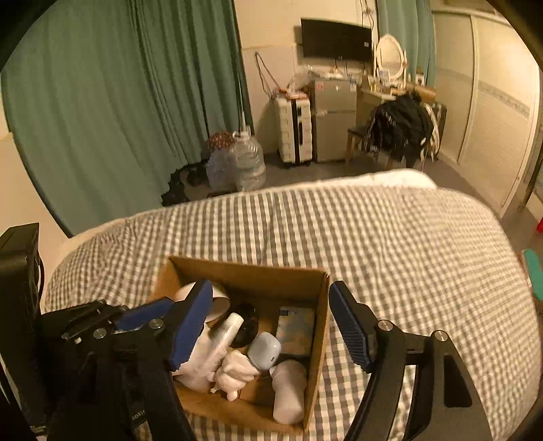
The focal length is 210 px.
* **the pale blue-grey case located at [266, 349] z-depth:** 24.1 cm
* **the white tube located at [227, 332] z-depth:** 25.4 cm
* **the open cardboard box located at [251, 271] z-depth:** 26.2 cm
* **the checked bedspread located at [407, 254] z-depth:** 34.8 cm
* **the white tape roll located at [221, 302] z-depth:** 29.8 cm
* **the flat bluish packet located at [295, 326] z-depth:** 27.5 cm
